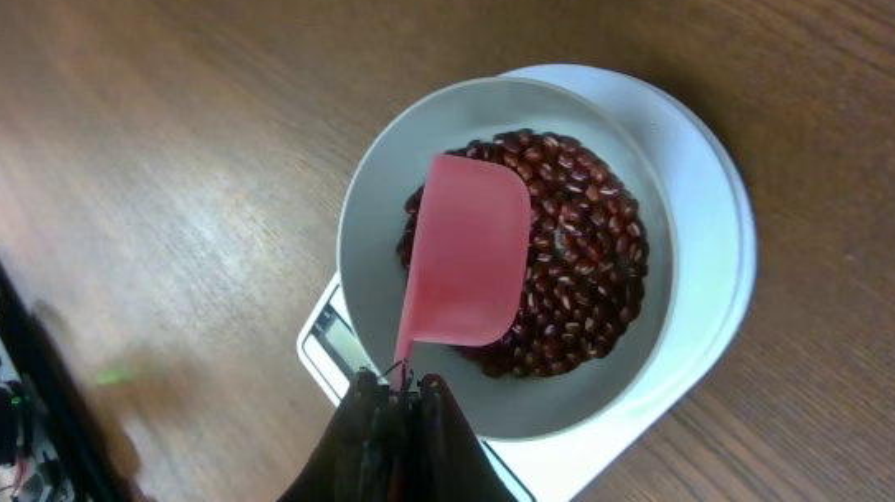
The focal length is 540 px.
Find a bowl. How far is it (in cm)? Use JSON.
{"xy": [518, 409], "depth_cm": 18.7}
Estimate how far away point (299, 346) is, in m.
0.311
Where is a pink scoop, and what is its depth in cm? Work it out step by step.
Location: (473, 214)
Endpoints: (454, 342), (484, 163)
Size in pixels = √((484 - 454)² + (342 - 163)²) = 181 px
Actual size ≈ 4.2 cm
Distance = focal length · actual size / size in pixels = 540 · 4.2 / 181 = 12.5 cm
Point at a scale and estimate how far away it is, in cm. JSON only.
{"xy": [548, 466], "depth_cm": 22.6}
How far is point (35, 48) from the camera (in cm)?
53.1
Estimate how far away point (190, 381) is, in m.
0.382
